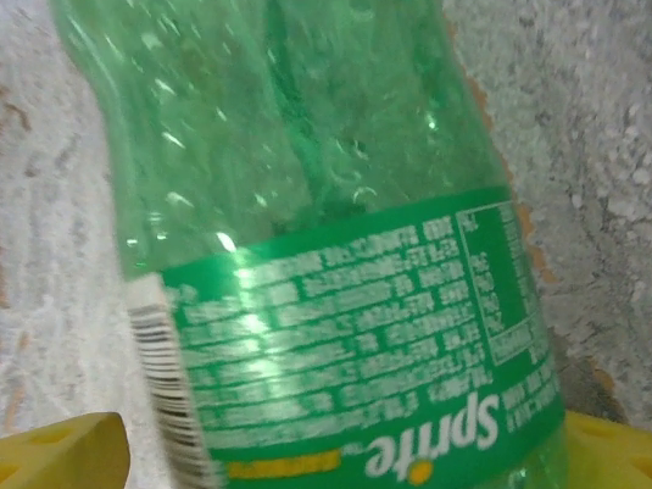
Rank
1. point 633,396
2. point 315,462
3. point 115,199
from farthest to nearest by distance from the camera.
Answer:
point 115,199 > point 633,396 > point 315,462

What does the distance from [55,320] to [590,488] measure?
12.3 centimetres

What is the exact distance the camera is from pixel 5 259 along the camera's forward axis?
0.415 ft

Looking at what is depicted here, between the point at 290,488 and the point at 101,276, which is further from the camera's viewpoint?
the point at 101,276

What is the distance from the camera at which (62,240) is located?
12.4 cm

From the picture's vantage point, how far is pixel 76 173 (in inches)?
4.91

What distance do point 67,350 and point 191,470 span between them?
0.248ft

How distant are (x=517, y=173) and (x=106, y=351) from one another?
10.6cm

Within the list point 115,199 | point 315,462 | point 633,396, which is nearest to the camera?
point 315,462

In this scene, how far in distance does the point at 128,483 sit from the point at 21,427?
0.034 m

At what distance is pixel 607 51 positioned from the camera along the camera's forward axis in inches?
4.01

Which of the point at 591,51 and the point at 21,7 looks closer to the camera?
the point at 591,51

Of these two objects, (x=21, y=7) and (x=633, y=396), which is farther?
(x=21, y=7)

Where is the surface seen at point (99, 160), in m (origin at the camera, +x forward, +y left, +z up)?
(0.123, 0.059, 0.022)

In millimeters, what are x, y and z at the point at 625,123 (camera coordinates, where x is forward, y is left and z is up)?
(100, -63, 25)

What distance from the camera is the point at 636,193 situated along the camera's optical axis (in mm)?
98

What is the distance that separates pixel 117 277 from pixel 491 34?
0.349 ft

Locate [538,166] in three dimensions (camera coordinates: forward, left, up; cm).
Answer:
(10.3, -4.5, 1.7)

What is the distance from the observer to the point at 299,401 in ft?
0.183

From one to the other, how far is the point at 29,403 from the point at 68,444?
0.195 feet

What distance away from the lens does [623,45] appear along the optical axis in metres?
0.101

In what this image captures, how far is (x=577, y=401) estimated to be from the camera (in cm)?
9.7

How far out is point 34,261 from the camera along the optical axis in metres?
0.125
